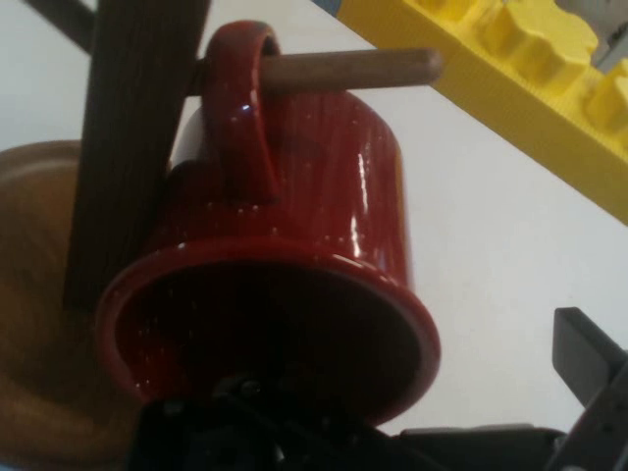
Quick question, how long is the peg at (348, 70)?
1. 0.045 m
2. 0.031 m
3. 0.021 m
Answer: 1
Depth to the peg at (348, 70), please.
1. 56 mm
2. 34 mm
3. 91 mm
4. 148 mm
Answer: 4
